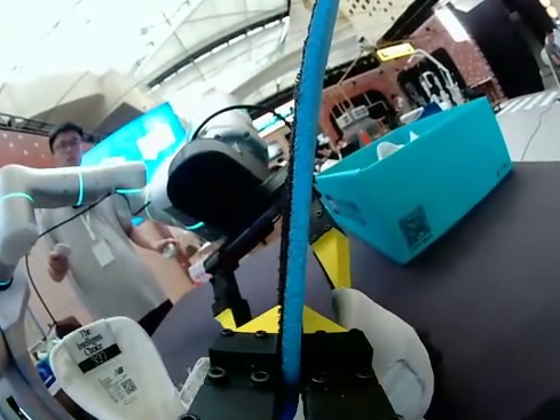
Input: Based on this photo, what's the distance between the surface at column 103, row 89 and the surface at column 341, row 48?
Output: The 3D distance between the surface at column 103, row 89 and the surface at column 341, row 48 comes to 6.31 meters.
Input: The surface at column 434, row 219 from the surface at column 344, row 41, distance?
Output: The distance of the surface at column 434, row 219 from the surface at column 344, row 41 is about 7.21 meters.
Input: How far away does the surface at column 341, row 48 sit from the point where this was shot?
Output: In camera coordinates, the surface at column 341, row 48 has a depth of 5.69 meters.
